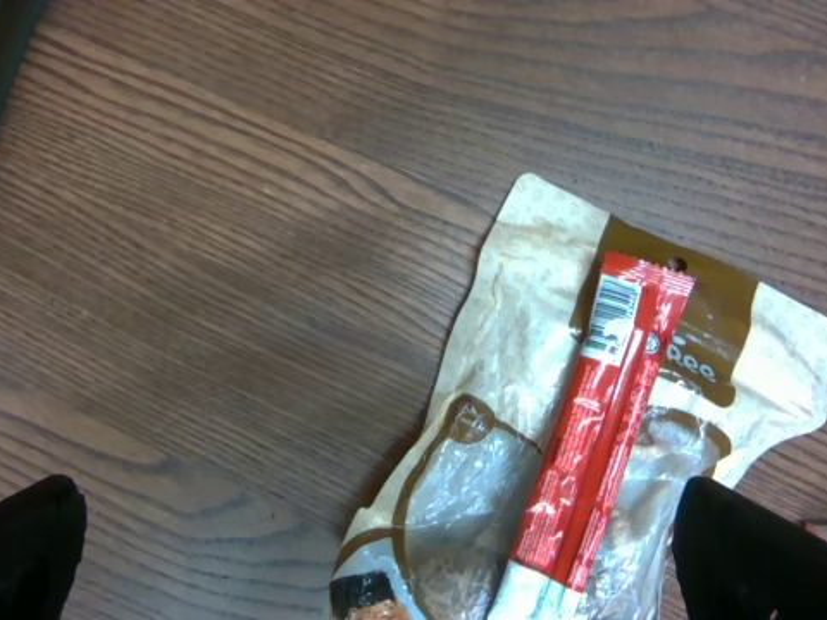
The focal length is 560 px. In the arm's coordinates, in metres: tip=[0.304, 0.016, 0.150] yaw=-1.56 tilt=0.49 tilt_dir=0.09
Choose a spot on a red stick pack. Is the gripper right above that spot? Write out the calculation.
Red stick pack: pixel (643, 291)
Where the gripper would land: (385, 398)
Error right in the image ≈ 0.100 m
Error up in the image ≈ 0.047 m
Image right, in the arm's axes = (cos(yaw), sin(yaw)) = (cos(-1.56), sin(-1.56)) = (0.011, -1.000)
Image up, in the arm's axes = (-sin(yaw), cos(yaw)) = (1.000, 0.011)
Move = error right × image right + error up × image up = 0.100 × (0.011, -1.000) + 0.047 × (1.000, 0.011) = (0.048, -0.099) m
New position = tip + move = (0.304, 0.016) + (0.048, -0.099) = (0.352, -0.083) m
Length of the move = √(0.048² + (-0.099)²) = 0.110 m
Lined up (within 0.02 m)? 0.110 ≥ 0.02, so no
